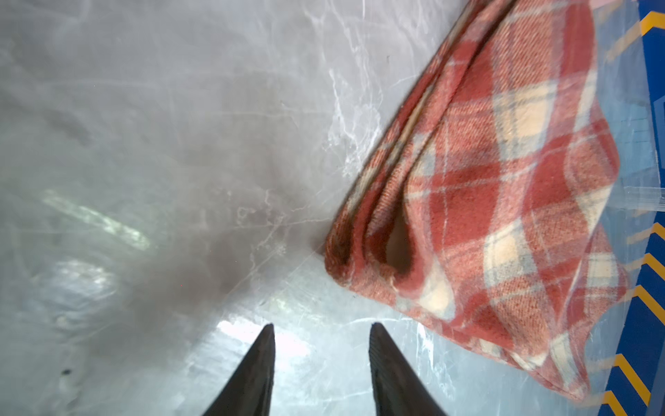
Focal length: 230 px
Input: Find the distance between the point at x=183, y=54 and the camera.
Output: 3.6 in
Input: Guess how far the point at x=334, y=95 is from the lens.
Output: 4.9 in
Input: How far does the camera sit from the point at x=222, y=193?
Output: 4.1 in
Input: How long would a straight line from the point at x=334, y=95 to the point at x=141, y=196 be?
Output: 3.9 in
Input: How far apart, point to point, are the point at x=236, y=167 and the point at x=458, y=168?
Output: 5.6 in
